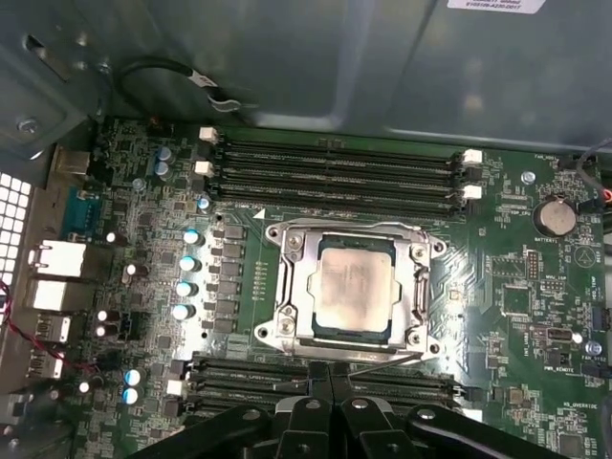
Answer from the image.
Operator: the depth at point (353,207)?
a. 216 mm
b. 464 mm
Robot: a
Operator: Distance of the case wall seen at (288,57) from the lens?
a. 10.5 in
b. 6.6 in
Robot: b
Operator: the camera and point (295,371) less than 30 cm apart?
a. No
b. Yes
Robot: b
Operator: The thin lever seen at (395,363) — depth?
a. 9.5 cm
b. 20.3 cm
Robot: b
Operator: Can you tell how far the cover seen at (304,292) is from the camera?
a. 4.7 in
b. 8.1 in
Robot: b
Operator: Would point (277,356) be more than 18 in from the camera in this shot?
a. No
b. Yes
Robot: a
